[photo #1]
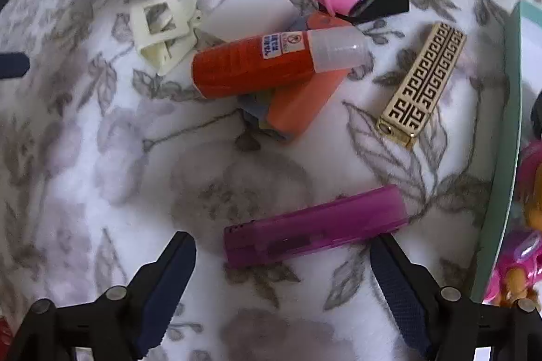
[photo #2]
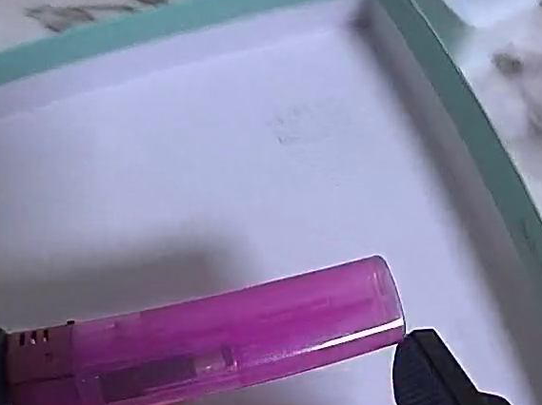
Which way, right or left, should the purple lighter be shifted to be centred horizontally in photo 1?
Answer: Left
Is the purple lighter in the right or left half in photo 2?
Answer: Left
